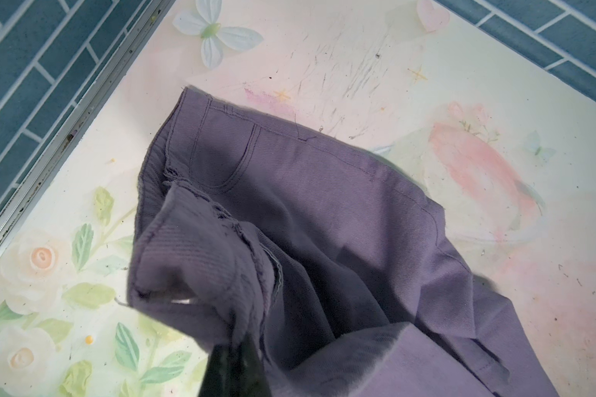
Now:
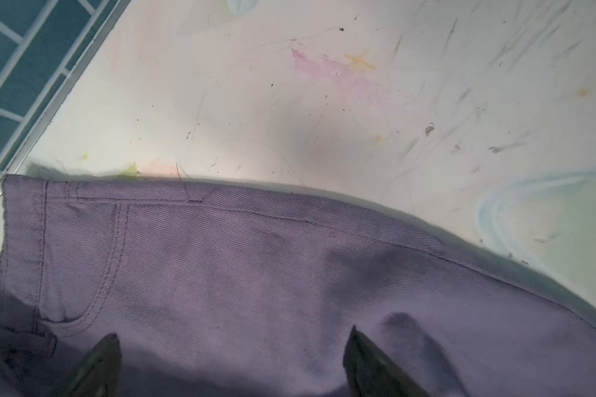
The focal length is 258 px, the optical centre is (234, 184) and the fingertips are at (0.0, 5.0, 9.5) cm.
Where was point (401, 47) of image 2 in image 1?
[301, 87]
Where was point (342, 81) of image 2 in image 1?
[274, 106]
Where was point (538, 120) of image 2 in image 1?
[367, 122]
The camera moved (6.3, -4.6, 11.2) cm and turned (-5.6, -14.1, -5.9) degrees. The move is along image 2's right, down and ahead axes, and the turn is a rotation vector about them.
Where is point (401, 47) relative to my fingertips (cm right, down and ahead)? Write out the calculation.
Same point in image 1: (301, 87)
Lens distortion: small
Corrected for the turn = (301, 87) rotated by (5.6, 14.1, 5.9) degrees = (393, 56)
Shift in y = 56 - 47 = 9 px, too small to triangulate
Depth by eye ≈ 18.5 cm
Right of the camera ≈ 11.9 cm
Down from the camera ≈ -9.2 cm
Offset = (right, down, depth) - fingertips = (11.9, -9.2, 18.5) - (0.0, 5.0, 9.5) = (11.9, -14.2, 9.0) cm
Is that point where the fingertips would close? no
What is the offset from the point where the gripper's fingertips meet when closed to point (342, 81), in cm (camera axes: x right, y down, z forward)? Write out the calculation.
Same point in image 1: (274, 106)
Lens distortion: small
Corrected for the turn = (274, 106) rotated by (5.6, 14.1, 5.9) degrees = (356, 79)
Shift in x = 356 - 342 = 14 px
Pixels from centre = 356 - 234 = 122 px
Depth = (focal length · move right - pixels from centre · move ahead) / shift = (258 · 6.3 - 122 · 11.2) / 14 = (1625.4 - 1366.4) / 14 = 259 / 14 = 18.5 cm
Right of the camera ≈ 7.8 cm
Down from the camera ≈ -6.9 cm
Offset = (right, down, depth) - fingertips = (7.8, -6.9, 18.5) - (0.0, 5.0, 9.5) = (7.8, -11.9, 9.0) cm
Is that point where the fingertips would close? no
